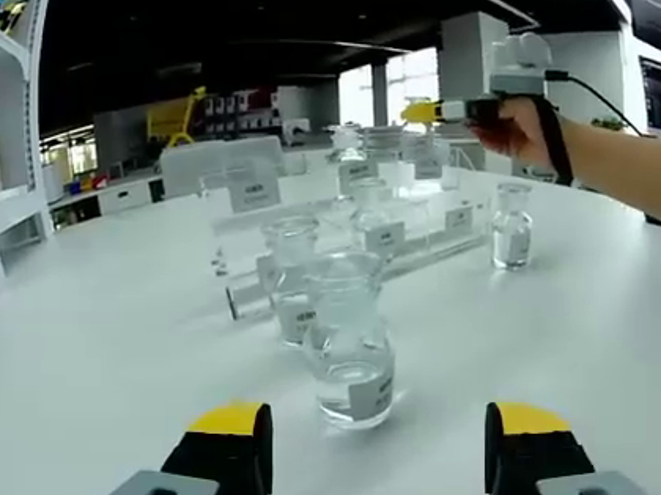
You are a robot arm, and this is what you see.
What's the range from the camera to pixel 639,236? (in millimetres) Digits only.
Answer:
360
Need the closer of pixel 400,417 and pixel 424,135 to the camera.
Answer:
pixel 400,417
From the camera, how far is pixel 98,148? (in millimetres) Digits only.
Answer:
4074
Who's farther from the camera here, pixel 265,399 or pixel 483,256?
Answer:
pixel 483,256
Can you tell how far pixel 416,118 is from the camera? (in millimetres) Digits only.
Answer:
373
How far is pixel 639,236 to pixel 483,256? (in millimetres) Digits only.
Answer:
311
